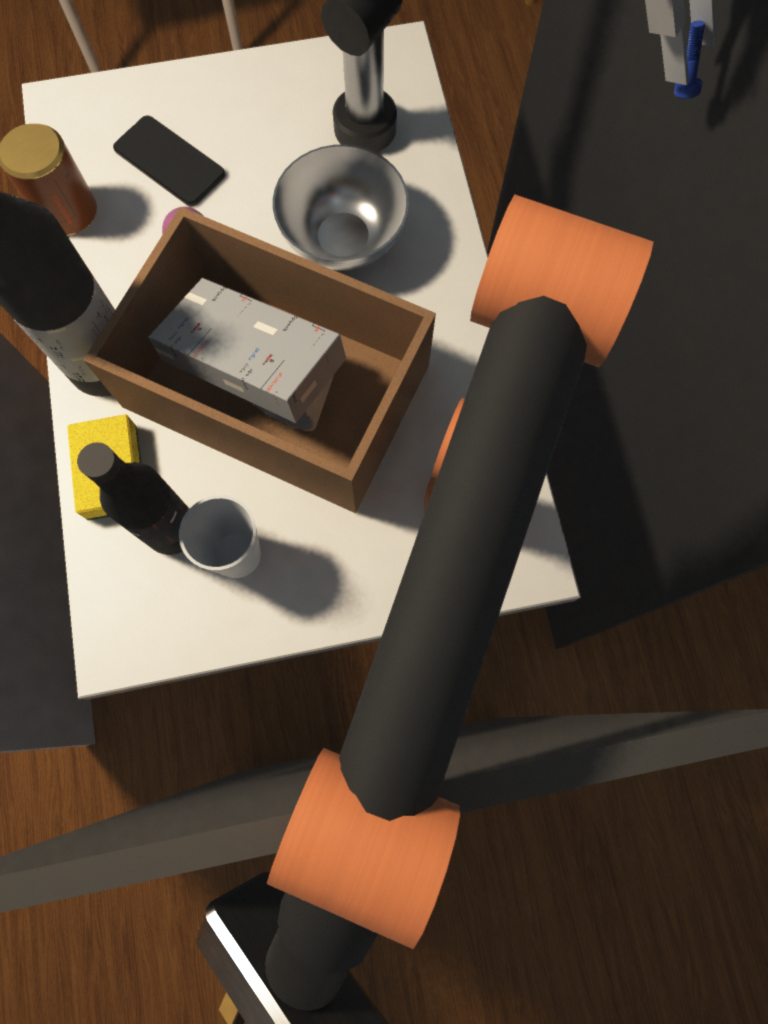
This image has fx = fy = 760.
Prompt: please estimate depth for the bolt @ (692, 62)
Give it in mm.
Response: I'd estimate 659 millimeters.

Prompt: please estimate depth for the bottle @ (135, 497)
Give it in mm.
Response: I'd estimate 678 millimeters.

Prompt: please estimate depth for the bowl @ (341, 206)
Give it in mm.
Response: I'd estimate 947 millimeters.

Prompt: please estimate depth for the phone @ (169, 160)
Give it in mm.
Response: I'd estimate 962 millimeters.

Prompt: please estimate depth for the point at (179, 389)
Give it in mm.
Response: I'd estimate 884 millimeters.

